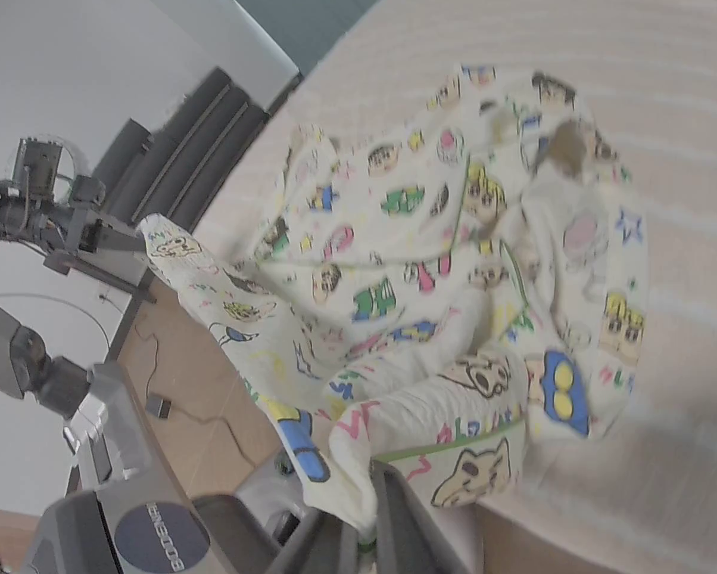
### How far away does the spot at (361, 108) sit from the point where this was shot?
488 mm

### How far away does the spot at (218, 53) sit from the point where this was shot?
1745 mm

### How far away does the spot at (545, 174) sit from the point where this was shot?
210 mm

### How far away does the spot at (541, 503) sit from the point where this was shot?
150 mm

### How far away does the spot at (136, 412) sit from the point where this was shot?
319 mm

### How far away does the spot at (419, 233) sit from the point where this was shot?
283 mm

### Checking: how far is the spot at (125, 505) from my camera right now?
178 mm

